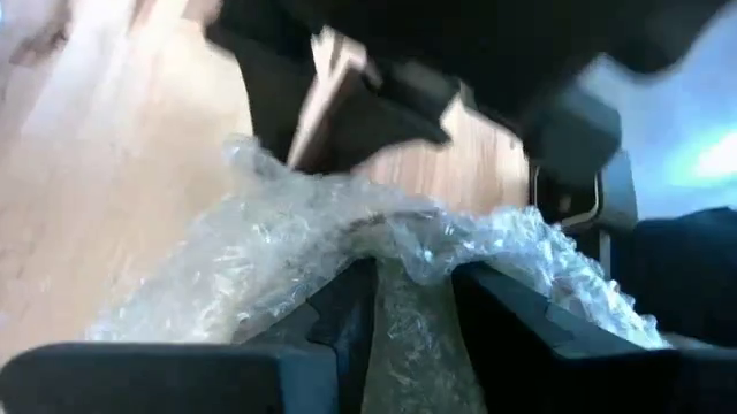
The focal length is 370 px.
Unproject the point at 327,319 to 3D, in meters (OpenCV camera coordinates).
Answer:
(-0.008, 0.020, 0.068)

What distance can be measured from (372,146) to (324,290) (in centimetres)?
6.3

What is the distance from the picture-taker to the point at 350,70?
0.12 metres

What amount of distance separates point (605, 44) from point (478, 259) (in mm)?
57

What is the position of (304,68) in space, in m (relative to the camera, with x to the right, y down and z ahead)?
(-0.020, -0.043, 0.112)

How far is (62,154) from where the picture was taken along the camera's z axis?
175 millimetres

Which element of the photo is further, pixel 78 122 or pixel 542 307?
pixel 78 122

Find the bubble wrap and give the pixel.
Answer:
(409, 246)

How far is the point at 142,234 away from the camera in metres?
0.17

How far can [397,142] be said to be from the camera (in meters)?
0.13

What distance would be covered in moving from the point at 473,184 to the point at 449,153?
25 mm

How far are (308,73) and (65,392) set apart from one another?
96 mm

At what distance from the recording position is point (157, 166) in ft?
0.61

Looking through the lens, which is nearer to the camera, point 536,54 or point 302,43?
point 536,54

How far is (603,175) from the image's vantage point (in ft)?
0.62

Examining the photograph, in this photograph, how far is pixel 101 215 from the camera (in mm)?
172

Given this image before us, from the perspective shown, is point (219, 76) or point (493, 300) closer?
point (493, 300)

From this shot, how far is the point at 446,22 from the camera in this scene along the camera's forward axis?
6.3cm
